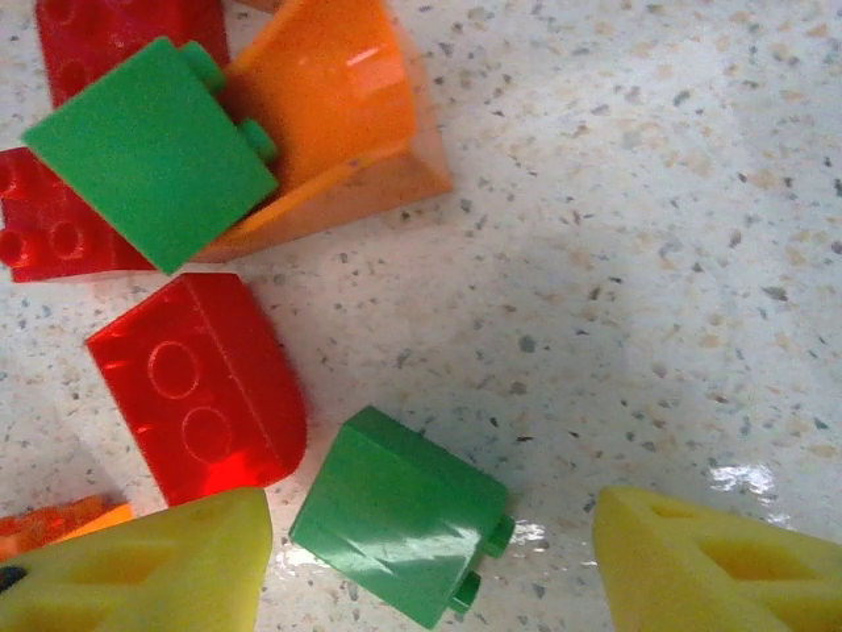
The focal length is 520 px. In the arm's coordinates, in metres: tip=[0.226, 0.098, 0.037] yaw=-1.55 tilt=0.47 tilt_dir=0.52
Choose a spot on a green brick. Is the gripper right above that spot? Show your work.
Green brick: pixel (403, 516)
Spot straight below the gripper: (446, 484)
Offset right in the image ~ -0.009 m
Offset up in the image ~ -0.007 m
Image right, in the arm's axes = (cos(yaw), sin(yaw)) = (cos(-1.55), sin(-1.55)) = (0.021, -1.000)
Image up, in the arm's axes = (-sin(yaw), cos(yaw)) = (1.000, 0.021)
Move = offset right * image right + offset up * image up = -0.009 * (0.021, -1.000) + (-0.007) * (1.000, 0.021) = (-0.007, 0.009) m
Target = tip + move = (0.226, 0.098) + (-0.007, 0.009) = (0.219, 0.107) m
Distance to move = sqrt((-0.007)**2 + 0.009**2) = 0.011 m
Lined up (within 0.02 m)? 0.011 < 0.02, so yes
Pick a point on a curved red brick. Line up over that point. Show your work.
Curved red brick: pixel (198, 387)
Spot straight below the gripper: (446, 484)
Offset right in the image ~ -0.053 m
Offset up in the image ~ 0.020 m
Image right, in the arm's axes = (cos(yaw), sin(yaw)) = (cos(-1.55), sin(-1.55)) = (0.021, -1.000)
Image up, in the arm's axes = (-sin(yaw), cos(yaw)) = (1.000, 0.021)
Move = offset right * image right + offset up * image up = -0.053 * (0.021, -1.000) + 0.020 * (1.000, 0.021) = (0.019, 0.053) m
Target = tip + move = (0.226, 0.098) + (0.019, 0.053) = (0.245, 0.151) m
Distance to move = sqrt(0.019**2 + 0.053**2) = 0.056 m
Lined up to begin with (within 0.02 m)? 0.056 >= 0.02, so no
